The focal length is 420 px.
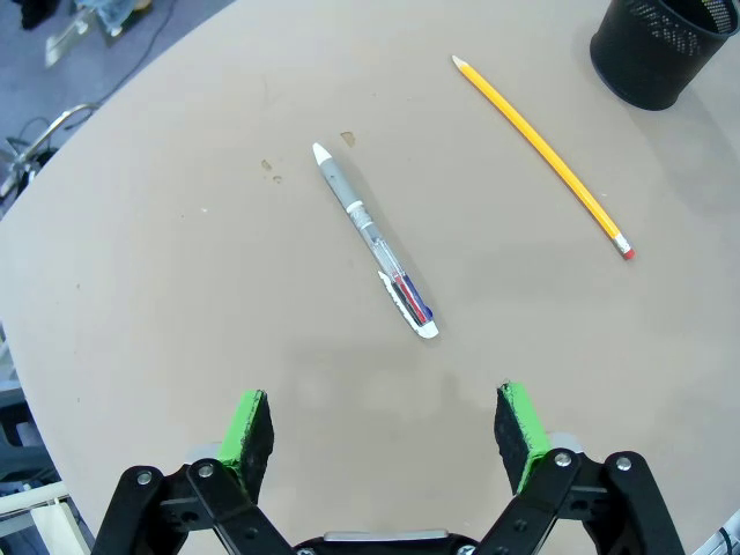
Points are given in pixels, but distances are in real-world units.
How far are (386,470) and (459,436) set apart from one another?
0.161 ft

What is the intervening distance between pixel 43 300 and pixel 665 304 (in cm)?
48.9

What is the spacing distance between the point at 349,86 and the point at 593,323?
0.225 m

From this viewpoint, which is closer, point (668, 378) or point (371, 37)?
point (668, 378)

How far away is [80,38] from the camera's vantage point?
1524 millimetres

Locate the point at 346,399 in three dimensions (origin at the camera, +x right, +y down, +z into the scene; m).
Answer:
(-0.014, 0.071, 0.249)

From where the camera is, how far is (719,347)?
213mm

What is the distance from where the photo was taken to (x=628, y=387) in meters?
0.222

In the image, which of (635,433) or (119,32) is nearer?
(635,433)

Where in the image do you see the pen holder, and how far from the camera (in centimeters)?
(665, 47), 17.3 centimeters

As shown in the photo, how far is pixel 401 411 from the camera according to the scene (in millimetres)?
243

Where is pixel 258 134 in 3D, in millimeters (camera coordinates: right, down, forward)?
(-78, -104, 278)

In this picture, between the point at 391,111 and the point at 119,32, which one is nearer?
the point at 391,111

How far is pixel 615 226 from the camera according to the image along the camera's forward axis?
0.230 metres

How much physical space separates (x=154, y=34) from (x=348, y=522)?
6.319ft

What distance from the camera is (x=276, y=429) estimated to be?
0.253 meters

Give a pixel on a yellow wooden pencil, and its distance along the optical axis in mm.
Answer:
(542, 141), 243 mm

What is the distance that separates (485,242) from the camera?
24.7 cm

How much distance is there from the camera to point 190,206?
280mm
